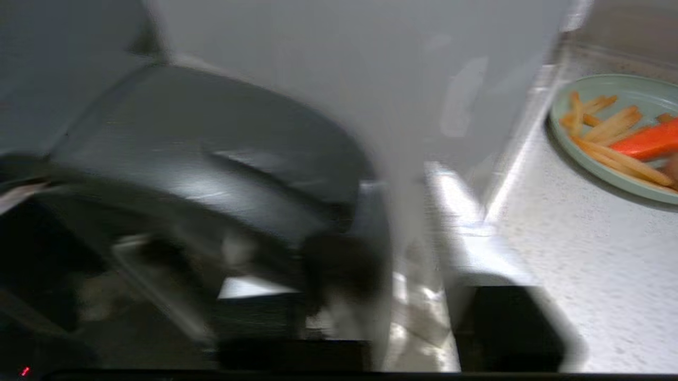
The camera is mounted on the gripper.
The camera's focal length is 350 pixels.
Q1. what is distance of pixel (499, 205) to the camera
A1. 32.8 cm

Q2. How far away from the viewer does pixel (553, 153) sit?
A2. 36.7 cm

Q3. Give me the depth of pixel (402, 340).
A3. 24.7 cm

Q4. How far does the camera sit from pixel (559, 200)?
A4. 33.0 cm

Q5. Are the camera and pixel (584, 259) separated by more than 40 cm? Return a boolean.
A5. false

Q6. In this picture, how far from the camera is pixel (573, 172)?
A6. 35.1 cm

